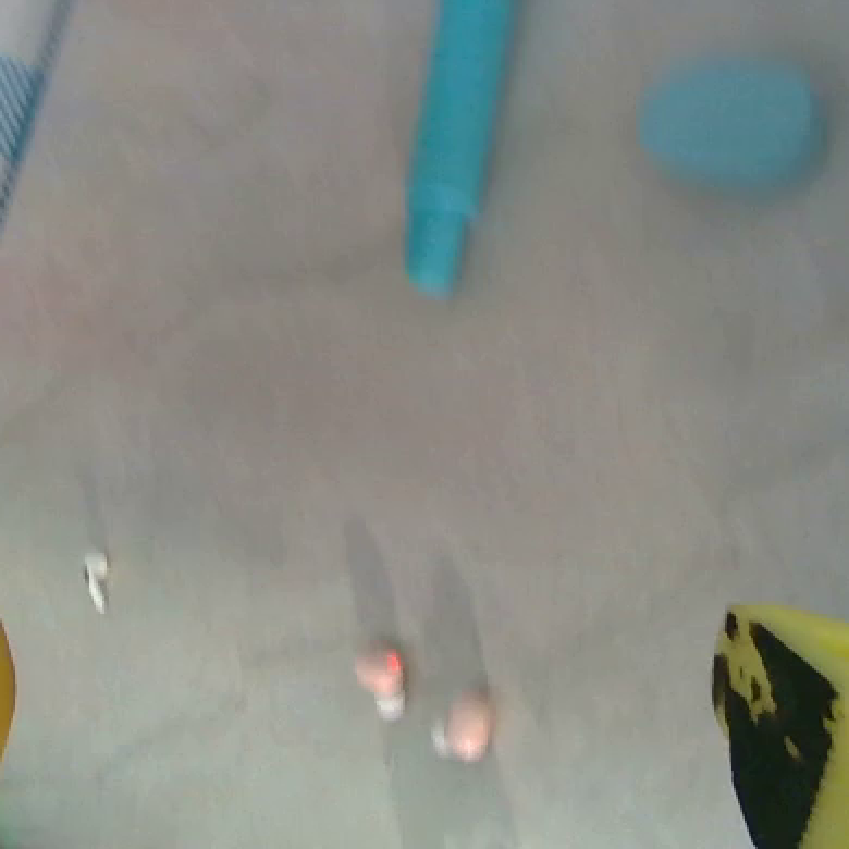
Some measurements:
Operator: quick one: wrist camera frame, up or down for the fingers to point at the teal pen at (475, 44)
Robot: up
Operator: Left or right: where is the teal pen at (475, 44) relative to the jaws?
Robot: right
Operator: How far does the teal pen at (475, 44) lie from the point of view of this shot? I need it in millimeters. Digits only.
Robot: 361
